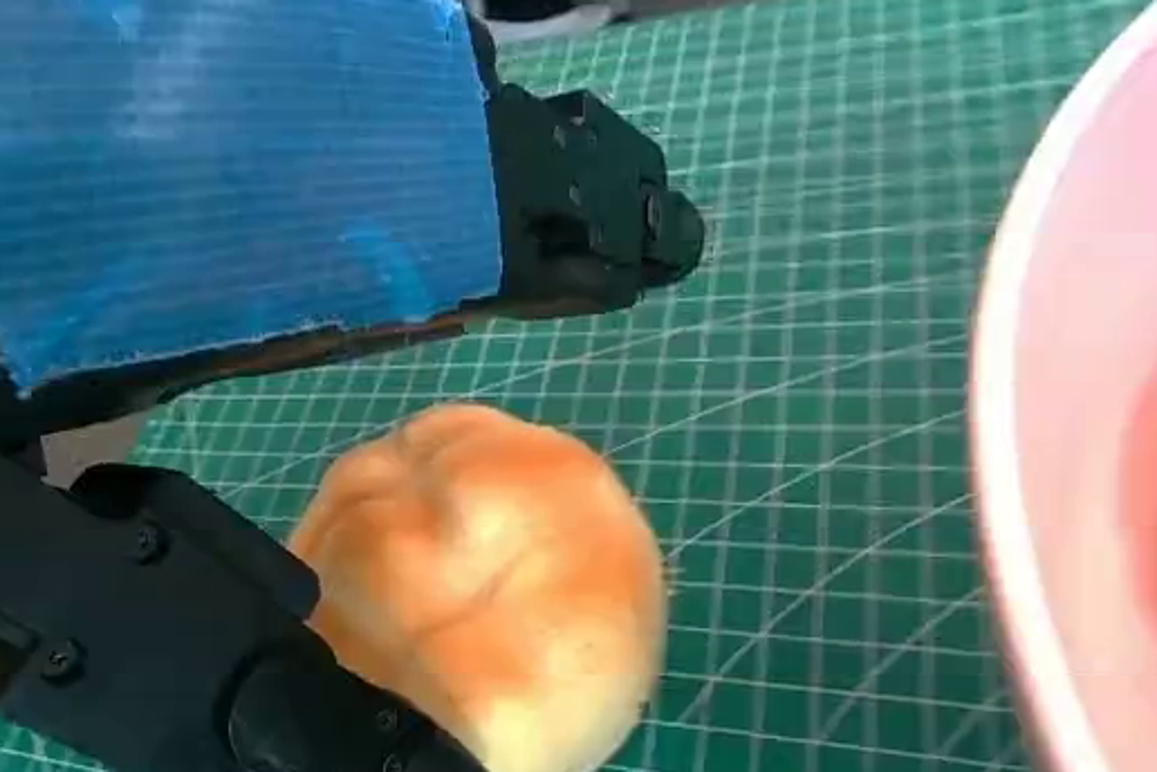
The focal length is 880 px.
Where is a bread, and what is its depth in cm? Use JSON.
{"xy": [480, 548], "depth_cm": 14.7}
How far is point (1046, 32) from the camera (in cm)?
23.7
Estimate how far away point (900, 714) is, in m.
0.16
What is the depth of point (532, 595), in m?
0.14
